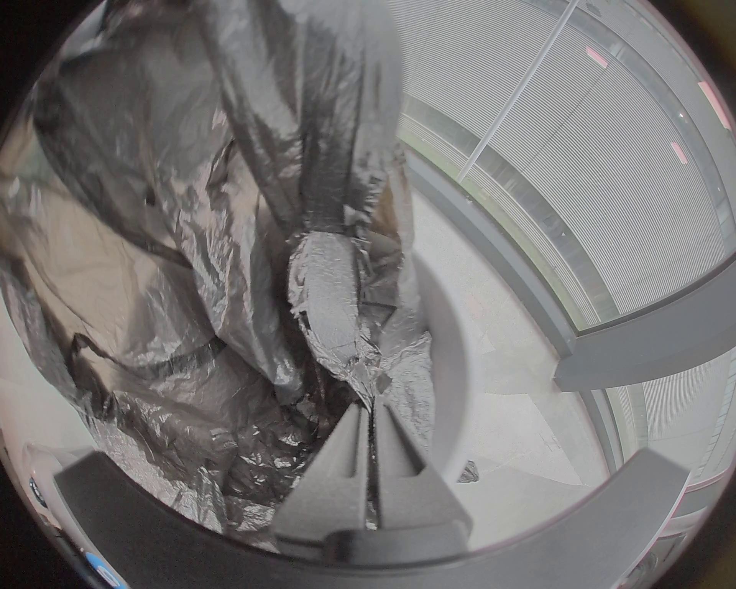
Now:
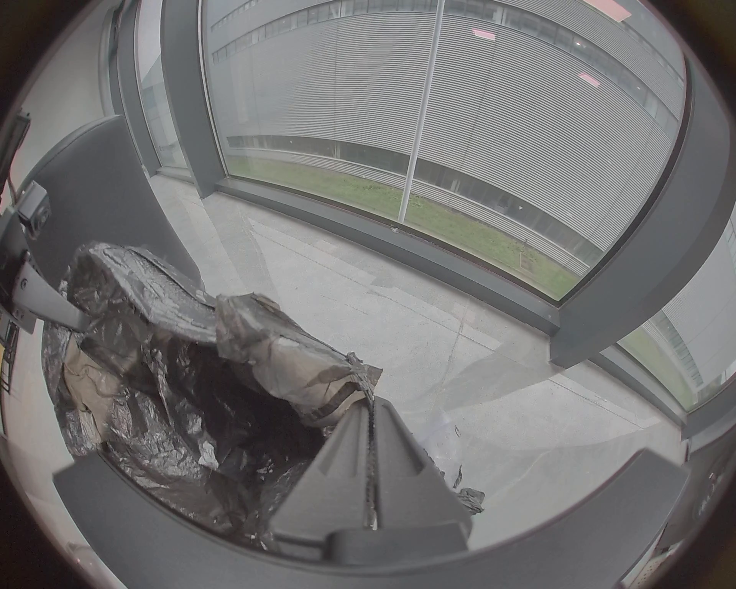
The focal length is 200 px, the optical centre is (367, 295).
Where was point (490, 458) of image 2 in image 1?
[483, 439]
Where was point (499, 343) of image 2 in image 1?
[521, 343]
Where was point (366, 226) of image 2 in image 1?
[442, 187]
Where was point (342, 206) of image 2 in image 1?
[424, 159]
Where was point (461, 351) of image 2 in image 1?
[491, 335]
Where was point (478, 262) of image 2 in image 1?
[530, 265]
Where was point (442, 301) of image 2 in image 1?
[489, 285]
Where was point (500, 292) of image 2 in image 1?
[539, 299]
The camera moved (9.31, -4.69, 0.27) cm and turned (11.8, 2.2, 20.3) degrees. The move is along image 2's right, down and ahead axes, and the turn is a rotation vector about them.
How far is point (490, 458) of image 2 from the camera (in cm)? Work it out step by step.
Match in image 1: (483, 439)
Lens distortion: too large to triangulate
Estimated depth ≈ 26.4 cm
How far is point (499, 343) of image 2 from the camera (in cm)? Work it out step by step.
Match in image 1: (521, 343)
Lens distortion: too large to triangulate
Estimated depth ≈ 40.5 cm
